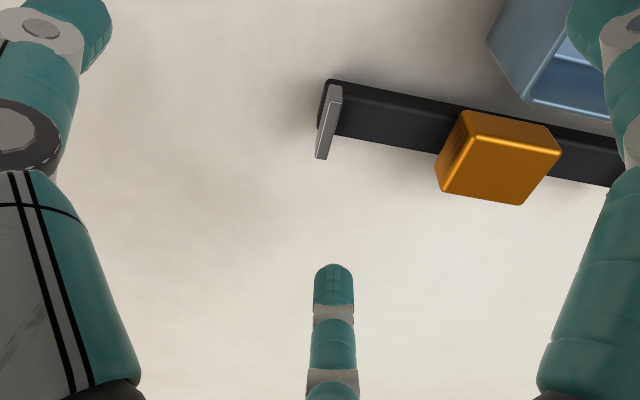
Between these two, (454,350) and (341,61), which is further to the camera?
(454,350)

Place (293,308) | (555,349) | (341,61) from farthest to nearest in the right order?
(293,308), (341,61), (555,349)

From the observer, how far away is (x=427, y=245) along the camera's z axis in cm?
27.7

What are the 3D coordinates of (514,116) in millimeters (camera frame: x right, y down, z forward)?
(99, -43, 205)

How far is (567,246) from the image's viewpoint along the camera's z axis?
274 millimetres

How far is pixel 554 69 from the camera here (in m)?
0.169

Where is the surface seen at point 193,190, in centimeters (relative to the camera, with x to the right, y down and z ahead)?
(-7.8, -0.6, 24.8)

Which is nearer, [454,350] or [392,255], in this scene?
[392,255]

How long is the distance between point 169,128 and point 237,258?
11.4cm

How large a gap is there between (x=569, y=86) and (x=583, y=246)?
160mm

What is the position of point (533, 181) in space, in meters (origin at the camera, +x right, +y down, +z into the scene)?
(0.099, -0.009, 0.187)

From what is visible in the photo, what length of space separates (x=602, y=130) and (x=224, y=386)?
0.437 m

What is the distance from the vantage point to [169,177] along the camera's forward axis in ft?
0.790

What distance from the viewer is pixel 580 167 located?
208 millimetres

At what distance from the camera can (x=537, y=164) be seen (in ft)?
0.589

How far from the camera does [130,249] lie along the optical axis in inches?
11.42

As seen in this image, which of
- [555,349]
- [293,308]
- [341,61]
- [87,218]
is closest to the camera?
[555,349]

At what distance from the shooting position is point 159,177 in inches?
9.49

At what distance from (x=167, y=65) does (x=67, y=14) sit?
4.02 inches

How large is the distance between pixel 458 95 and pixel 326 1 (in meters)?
0.078

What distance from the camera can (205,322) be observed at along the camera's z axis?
0.360 meters

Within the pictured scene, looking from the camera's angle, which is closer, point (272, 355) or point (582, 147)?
point (582, 147)

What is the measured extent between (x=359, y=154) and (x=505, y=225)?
0.372 feet
